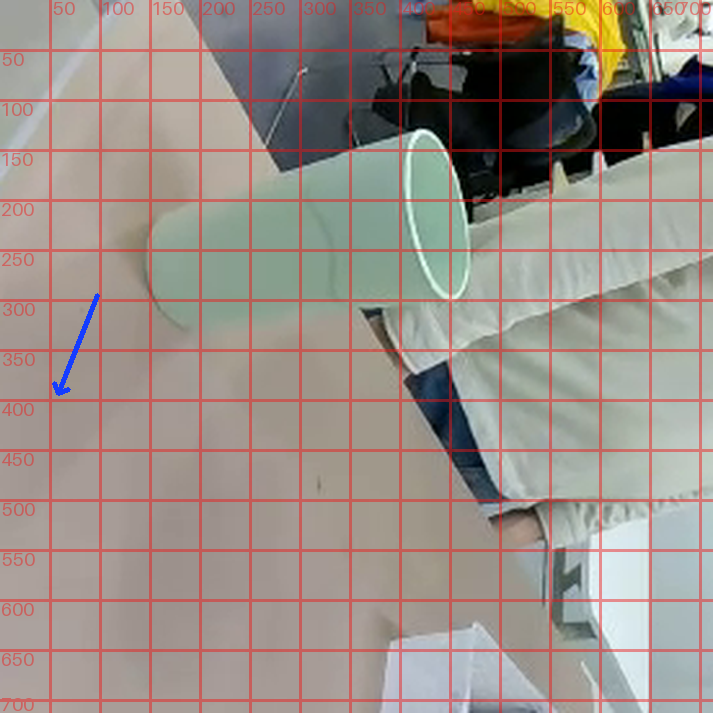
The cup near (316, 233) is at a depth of 43.6 centimetres.
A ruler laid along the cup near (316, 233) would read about 17.5 centimetres.
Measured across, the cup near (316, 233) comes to 7.4 centimetres.
